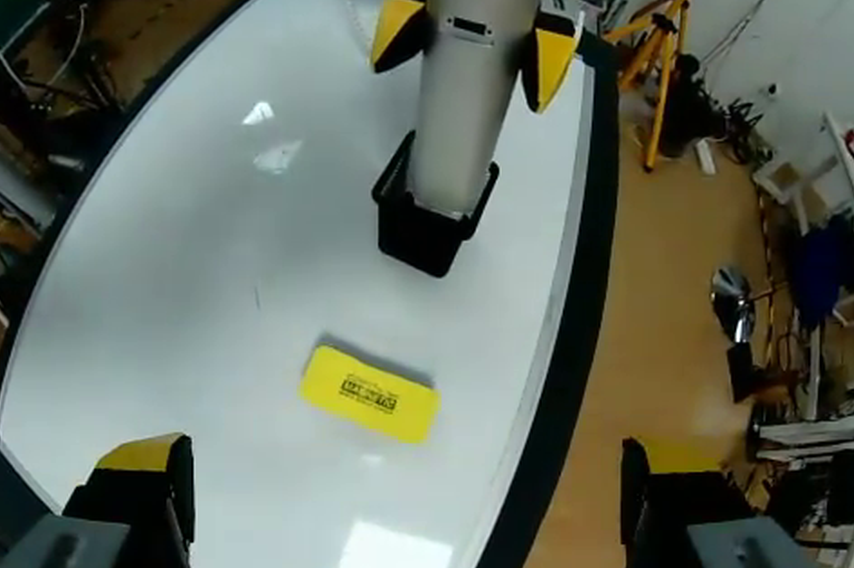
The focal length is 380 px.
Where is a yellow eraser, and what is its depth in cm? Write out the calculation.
Pixel: (344, 386)
Opposite edges: (305, 369), (431, 421)
Size in the image = √((431 − 305)² + (421 − 369)²) = 136 px
Real size ≈ 11.0 cm
Depth = focal length × real size / size in the image = 380 × 11.0 / 136 = 30.7 cm
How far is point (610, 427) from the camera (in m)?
1.082
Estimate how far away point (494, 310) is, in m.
0.352
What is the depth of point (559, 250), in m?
0.379
